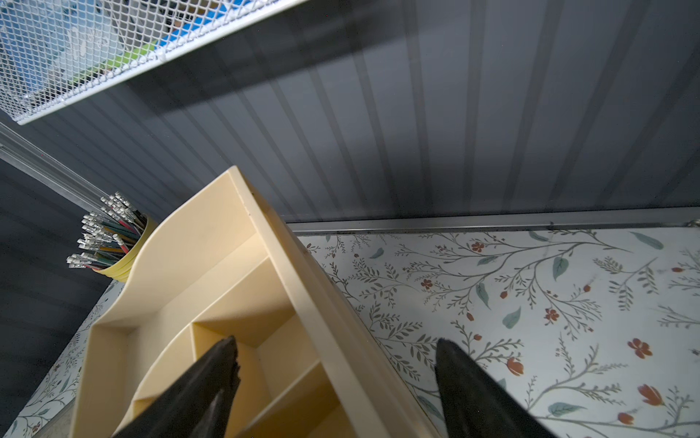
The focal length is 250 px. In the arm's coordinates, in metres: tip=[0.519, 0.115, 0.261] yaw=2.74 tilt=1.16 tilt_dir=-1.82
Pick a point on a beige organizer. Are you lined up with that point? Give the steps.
Beige organizer: at (190, 279)
Going straight down, the gripper lands at: (341, 355)
Error right in the picture ≈ -0.147 m
Error up in the picture ≈ 0.068 m
Picture right, in the arm's axes = (cos(yaw), sin(yaw)) = (cos(2.74), sin(2.74)) = (-0.920, 0.391)
Picture up, in the arm's axes = (-sin(yaw), cos(yaw)) = (-0.391, -0.920)
Move = error right * picture right + error up * picture up = -0.147 * (-0.920, 0.391) + 0.068 * (-0.391, -0.920) = (0.109, -0.120) m
Target = tip + move = (0.519, 0.115) + (0.109, -0.120) = (0.628, -0.005) m
Length of the move = sqrt(0.109^2 + (-0.120)^2) = 0.162 m
Lined up (within 0.02 m)? 0.162 >= 0.02, so no
